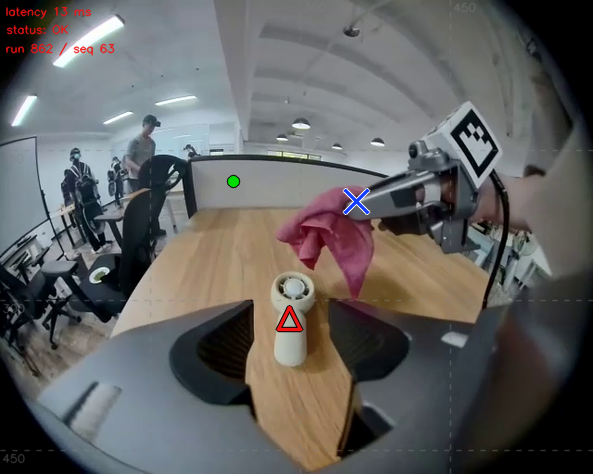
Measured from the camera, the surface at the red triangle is 7.0 inches away.
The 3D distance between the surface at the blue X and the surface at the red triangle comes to 6.8 inches.
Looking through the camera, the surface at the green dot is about 24.5 inches away.
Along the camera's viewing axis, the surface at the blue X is 5.5 inches out.
